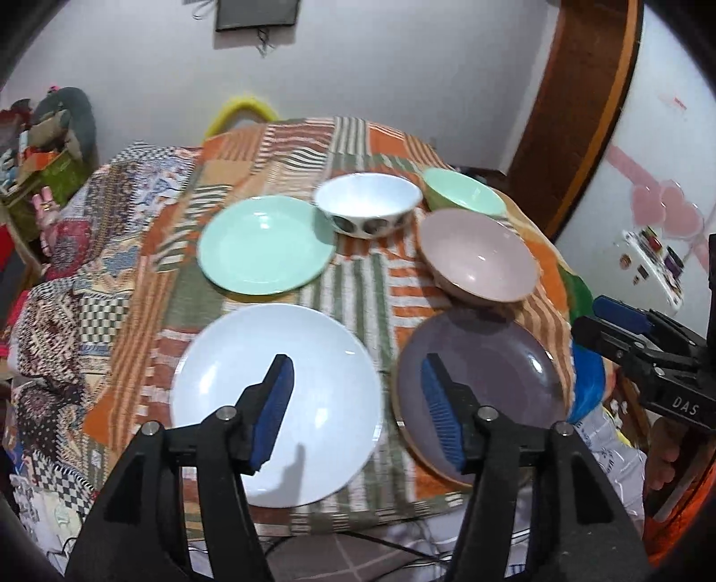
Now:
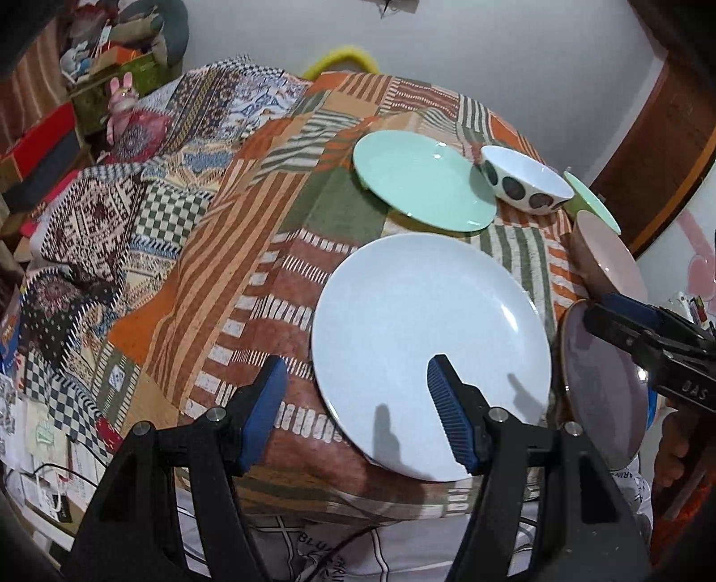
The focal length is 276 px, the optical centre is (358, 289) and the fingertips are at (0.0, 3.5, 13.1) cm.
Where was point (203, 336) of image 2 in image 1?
[128, 420]
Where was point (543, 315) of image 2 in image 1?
[374, 349]
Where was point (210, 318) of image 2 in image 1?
[129, 406]
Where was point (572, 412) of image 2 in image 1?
[408, 442]
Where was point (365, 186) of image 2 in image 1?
[206, 276]
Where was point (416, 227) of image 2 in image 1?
[251, 298]
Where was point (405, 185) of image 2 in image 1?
[245, 258]
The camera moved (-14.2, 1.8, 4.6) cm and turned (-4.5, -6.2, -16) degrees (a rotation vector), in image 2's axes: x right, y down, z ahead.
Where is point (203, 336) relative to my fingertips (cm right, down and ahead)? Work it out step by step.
Same point in image 1: (128, 420)
Lens distortion: too large to triangulate
Depth ≈ 19.2 cm
Right of the camera ≈ -12.4 cm
Down from the camera ≈ 3.8 cm
Offset = (right, down, depth) − fingertips = (-12.4, 3.8, 19.2) − (0.0, 3.5, 13.1) = (-12.4, 0.3, 6.1) cm
Between the fingers? no
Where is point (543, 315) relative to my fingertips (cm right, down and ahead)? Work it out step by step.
Same point in image 1: (374, 349)
Lens distortion: too large to triangulate
Depth ≈ 21.8 cm
Right of the camera ≈ 17.4 cm
Down from the camera ≈ 2.5 cm
Offset = (right, down, depth) − fingertips = (17.4, 2.5, 21.8) − (0.0, 3.5, 13.1) = (17.4, -1.0, 8.7) cm
Between the fingers? no
